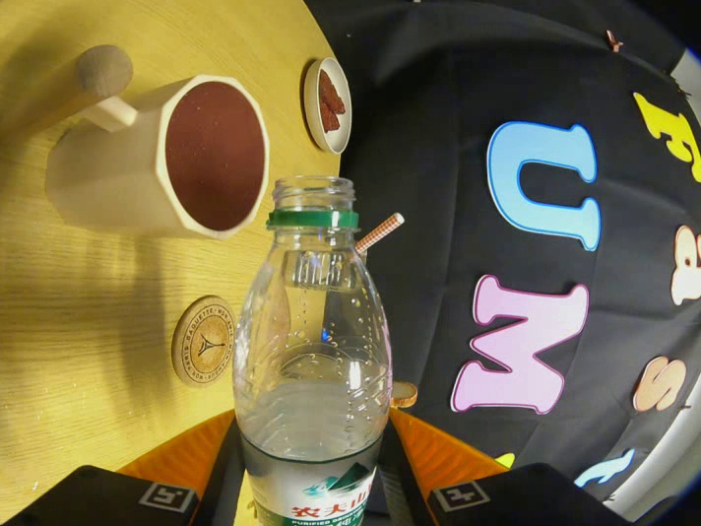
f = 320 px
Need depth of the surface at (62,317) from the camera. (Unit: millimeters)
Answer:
133
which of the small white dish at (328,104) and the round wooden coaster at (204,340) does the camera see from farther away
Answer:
small white dish
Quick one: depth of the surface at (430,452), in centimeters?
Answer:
9.5
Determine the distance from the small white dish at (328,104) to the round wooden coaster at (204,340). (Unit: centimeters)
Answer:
49.2
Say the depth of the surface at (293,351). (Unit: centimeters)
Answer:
9.7
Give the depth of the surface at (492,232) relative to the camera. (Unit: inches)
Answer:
24.9
